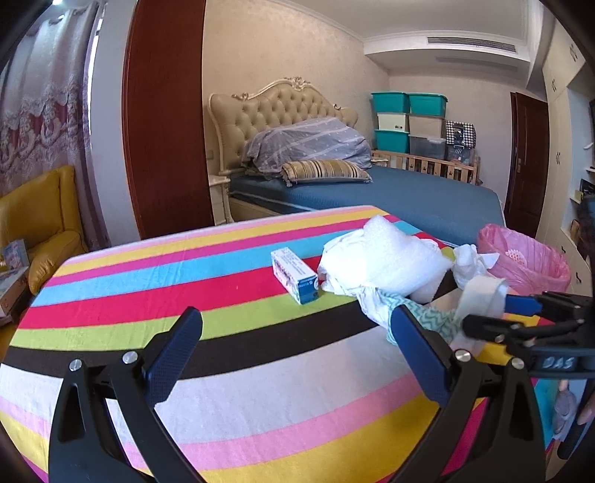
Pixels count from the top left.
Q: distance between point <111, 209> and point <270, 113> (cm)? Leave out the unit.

163

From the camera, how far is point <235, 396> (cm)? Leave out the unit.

15

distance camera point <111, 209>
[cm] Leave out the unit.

107

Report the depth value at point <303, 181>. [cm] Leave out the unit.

137

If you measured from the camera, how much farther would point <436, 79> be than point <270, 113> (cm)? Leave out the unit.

73

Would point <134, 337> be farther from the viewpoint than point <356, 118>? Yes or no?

No

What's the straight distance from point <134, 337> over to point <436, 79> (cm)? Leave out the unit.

469

